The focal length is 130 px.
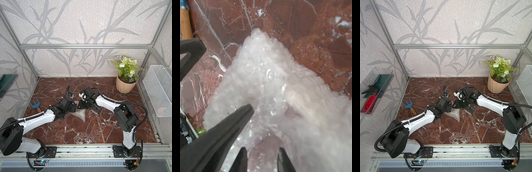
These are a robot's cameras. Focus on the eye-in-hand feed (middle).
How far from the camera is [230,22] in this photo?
0.230 m

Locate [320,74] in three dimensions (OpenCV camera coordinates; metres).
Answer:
(0.063, -0.012, 0.149)

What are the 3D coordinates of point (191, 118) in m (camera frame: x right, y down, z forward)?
(-0.229, 0.093, 0.380)

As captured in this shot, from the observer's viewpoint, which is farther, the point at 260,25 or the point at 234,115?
the point at 260,25

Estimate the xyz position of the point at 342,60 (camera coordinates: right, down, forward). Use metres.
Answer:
(0.080, -0.025, 0.135)

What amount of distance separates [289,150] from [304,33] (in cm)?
12.5

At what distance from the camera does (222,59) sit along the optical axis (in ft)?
0.839

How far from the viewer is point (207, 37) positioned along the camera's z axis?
0.282m

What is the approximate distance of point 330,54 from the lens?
0.140 m

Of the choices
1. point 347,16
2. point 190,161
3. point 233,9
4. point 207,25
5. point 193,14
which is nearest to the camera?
point 190,161

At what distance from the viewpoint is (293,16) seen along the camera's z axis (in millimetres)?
159

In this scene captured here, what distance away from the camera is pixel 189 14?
1.050ft

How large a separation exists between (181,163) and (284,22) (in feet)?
0.557

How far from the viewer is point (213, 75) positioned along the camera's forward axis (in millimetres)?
282

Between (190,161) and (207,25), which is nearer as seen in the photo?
(190,161)

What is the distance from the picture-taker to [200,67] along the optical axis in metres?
0.314

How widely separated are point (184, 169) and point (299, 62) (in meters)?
0.146

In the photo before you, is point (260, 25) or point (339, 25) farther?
point (260, 25)

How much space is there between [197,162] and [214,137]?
13 millimetres

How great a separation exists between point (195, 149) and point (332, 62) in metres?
0.144

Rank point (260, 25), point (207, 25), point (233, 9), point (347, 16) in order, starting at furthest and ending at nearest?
point (207, 25) > point (233, 9) > point (260, 25) > point (347, 16)

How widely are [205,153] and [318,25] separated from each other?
0.509 feet

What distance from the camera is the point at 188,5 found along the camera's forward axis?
1.050ft
